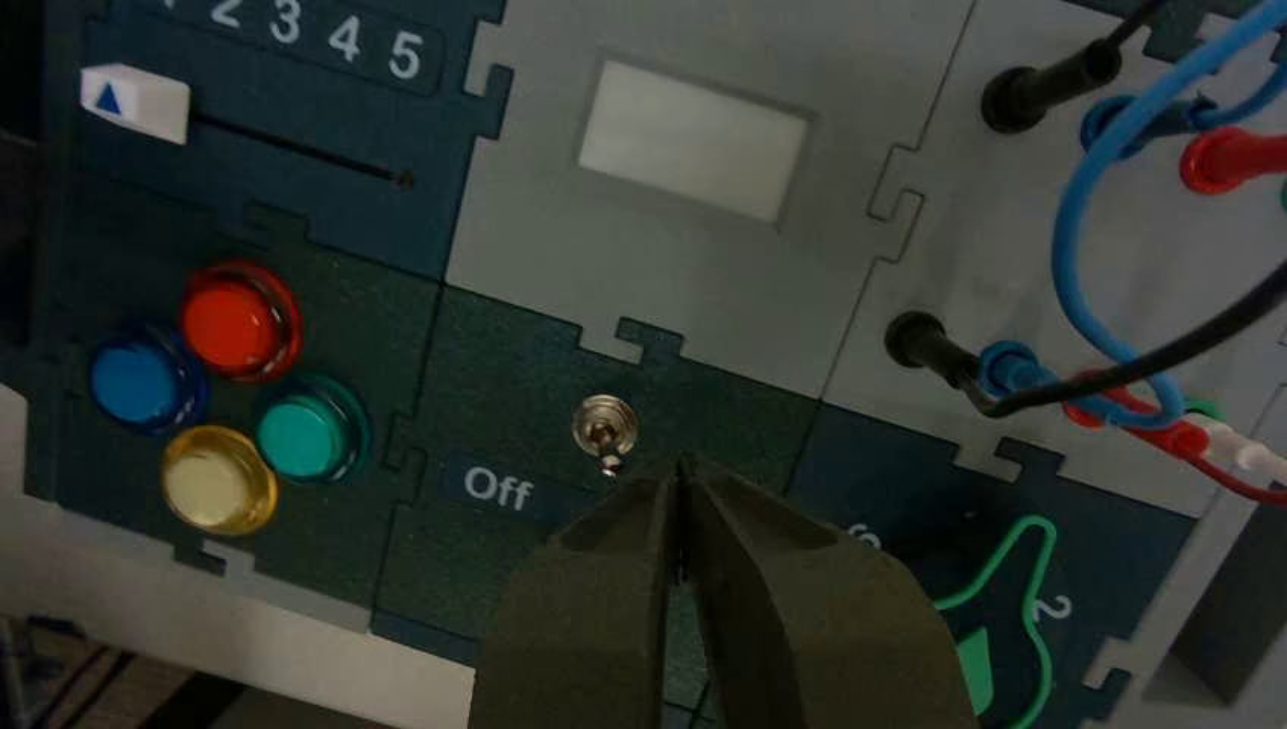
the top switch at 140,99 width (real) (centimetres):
1.4
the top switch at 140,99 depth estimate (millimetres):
150
